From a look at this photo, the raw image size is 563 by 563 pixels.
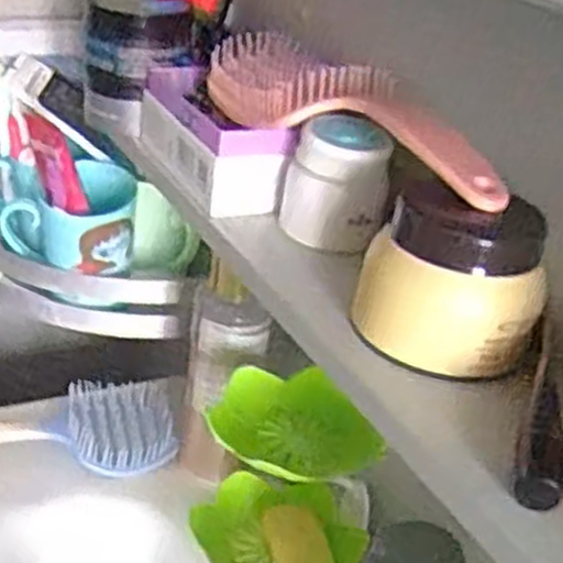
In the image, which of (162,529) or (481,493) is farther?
(162,529)

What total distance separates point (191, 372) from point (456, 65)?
279 millimetres

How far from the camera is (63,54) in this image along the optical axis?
2.476 feet

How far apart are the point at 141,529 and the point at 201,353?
5.69 inches

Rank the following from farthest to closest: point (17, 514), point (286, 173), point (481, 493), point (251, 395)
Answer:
1. point (17, 514)
2. point (251, 395)
3. point (286, 173)
4. point (481, 493)

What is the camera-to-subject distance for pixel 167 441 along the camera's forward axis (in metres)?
0.700

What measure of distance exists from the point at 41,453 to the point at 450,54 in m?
0.412

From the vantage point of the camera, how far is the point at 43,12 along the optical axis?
0.751 metres

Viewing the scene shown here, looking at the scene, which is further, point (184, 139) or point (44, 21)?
point (44, 21)

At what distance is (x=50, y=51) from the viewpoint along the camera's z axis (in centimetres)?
75.1

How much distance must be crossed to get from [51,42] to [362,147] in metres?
0.390

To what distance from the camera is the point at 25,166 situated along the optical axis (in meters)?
0.751

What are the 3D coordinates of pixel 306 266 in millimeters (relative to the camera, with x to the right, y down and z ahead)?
(12, -7, 464)

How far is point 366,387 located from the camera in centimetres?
38.2

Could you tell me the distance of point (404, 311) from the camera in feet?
1.276

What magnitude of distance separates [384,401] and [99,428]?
0.388 m

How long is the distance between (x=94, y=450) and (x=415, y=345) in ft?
1.218

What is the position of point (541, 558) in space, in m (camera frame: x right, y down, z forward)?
(0.089, 0.096, 0.306)

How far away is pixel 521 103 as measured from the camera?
498 mm

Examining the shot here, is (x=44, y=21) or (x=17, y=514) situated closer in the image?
(x=17, y=514)

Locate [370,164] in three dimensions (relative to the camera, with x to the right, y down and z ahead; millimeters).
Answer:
(44, -59, 462)

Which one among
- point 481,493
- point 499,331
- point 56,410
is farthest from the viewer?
point 56,410

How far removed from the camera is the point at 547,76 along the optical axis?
1.564 ft
